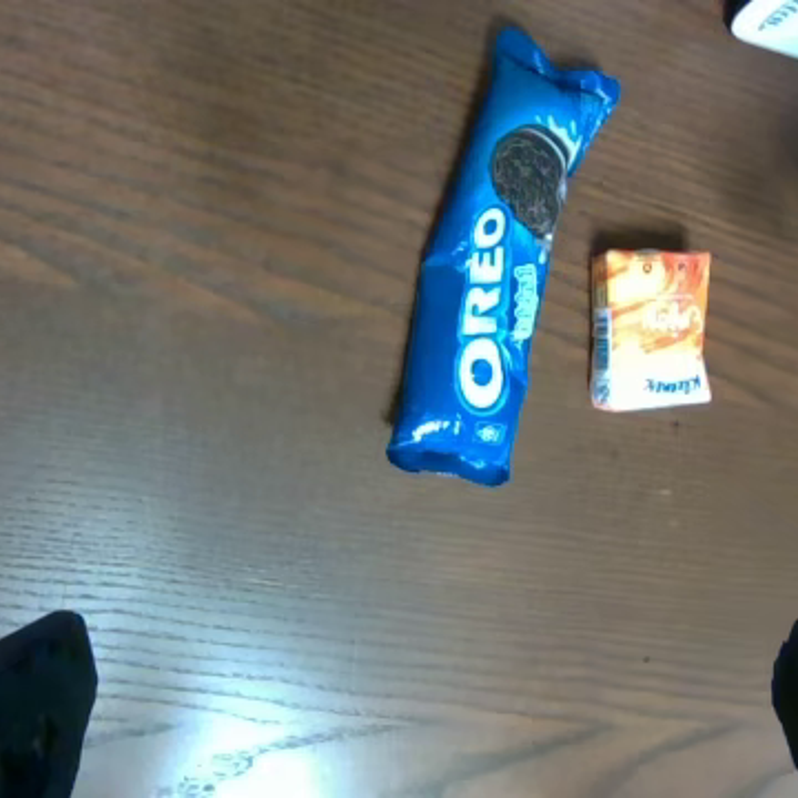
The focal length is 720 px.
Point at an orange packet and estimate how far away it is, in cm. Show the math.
Position in the image: (650, 284)
Opposite edges: (650, 251), (650, 406)
Size in pixels = 406 - 251 = 155 px
Physical size ≈ 7.2 cm
Distance = focal length * physical size / size in pixels = 720 * 7.2 / 155 = 33.4 cm
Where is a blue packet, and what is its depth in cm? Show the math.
Position in the image: (546, 109)
Opposite edges: (435, 471), (552, 67)
Size in pixels = sqrt((552 - 435)^2 + (471 - 67)^2) = 421 px
Physical size ≈ 18.7 cm
Distance = focal length * physical size / size in pixels = 720 * 18.7 / 421 = 32.0 cm
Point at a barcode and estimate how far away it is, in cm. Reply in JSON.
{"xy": [599, 313], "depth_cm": 33.8}
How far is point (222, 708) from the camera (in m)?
0.323
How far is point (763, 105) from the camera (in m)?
0.375
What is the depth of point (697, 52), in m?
0.361
